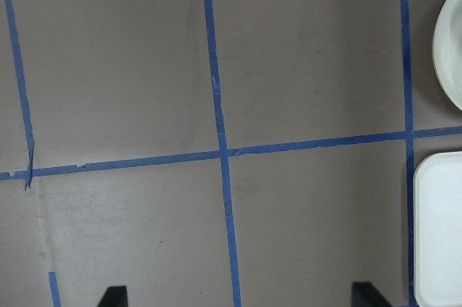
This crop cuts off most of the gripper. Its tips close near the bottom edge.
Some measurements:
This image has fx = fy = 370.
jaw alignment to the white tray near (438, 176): Right 28.5 centimetres, up 0.1 centimetres
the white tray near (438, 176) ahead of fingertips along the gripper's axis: 32.1 centimetres
